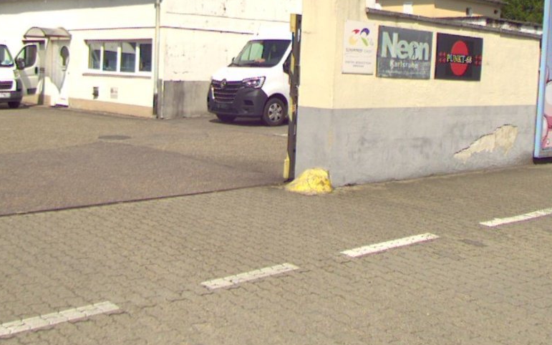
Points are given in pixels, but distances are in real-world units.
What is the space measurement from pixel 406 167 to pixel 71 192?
14.2ft

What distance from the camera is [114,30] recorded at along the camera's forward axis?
65.3 ft

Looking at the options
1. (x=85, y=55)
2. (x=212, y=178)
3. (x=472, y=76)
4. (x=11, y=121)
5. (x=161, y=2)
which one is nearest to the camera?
(x=212, y=178)

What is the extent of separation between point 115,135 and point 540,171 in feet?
24.9

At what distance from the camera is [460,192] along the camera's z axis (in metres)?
8.52

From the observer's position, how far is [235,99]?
16.9 meters

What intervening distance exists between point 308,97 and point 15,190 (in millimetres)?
3486

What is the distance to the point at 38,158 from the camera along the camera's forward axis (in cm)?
1032

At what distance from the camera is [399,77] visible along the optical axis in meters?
9.08

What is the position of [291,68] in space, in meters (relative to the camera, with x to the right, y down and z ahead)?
(0.19, -1.20, 8.49)

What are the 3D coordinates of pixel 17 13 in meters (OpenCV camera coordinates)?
(-9.28, -5.43, 24.38)

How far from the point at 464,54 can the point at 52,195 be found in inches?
235

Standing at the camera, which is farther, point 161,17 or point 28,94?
point 28,94

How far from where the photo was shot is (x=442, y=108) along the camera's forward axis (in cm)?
987

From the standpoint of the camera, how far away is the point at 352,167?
859 centimetres

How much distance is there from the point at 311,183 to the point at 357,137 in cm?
87

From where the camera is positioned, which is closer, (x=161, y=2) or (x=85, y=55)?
(x=161, y=2)

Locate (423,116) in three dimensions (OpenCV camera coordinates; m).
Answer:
(1.92, -0.73, 9.51)

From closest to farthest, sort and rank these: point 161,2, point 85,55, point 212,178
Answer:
point 212,178 → point 161,2 → point 85,55

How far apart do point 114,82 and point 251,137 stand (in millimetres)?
7526

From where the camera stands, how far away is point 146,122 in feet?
55.2

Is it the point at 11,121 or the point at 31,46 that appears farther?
the point at 31,46

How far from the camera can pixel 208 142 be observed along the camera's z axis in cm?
1298
